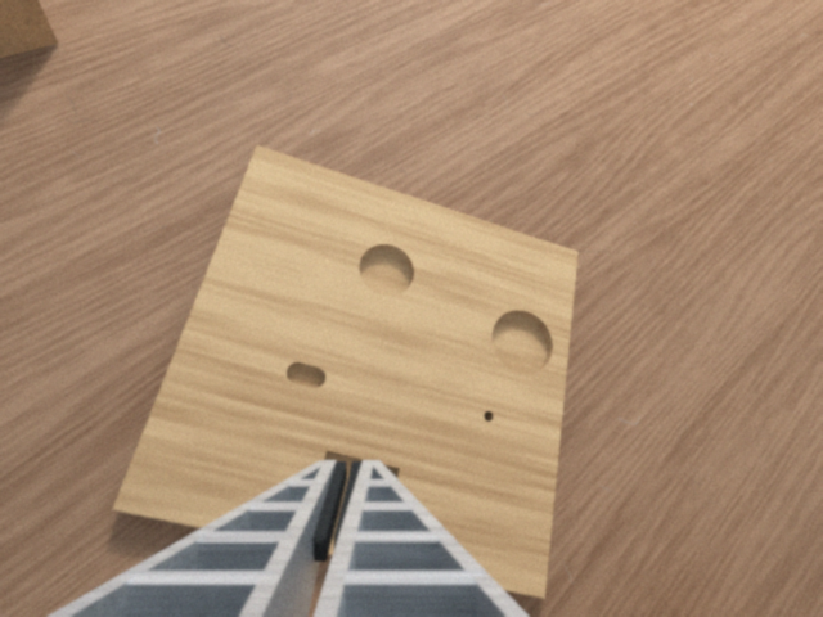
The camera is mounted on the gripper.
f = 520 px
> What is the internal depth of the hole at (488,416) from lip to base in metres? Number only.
0.006
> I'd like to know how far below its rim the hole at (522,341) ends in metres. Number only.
0.005
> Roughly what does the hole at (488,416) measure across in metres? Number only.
0.004
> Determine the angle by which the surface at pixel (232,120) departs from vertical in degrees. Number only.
90
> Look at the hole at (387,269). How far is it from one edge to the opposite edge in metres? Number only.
0.023
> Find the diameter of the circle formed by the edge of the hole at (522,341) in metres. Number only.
0.028
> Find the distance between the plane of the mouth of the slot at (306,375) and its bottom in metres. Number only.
0.004
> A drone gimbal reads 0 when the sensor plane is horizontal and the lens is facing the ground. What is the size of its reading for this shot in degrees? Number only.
24
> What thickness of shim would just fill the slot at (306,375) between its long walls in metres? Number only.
0.008
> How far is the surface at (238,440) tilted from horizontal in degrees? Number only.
0
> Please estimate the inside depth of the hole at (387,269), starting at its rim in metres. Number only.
0.005
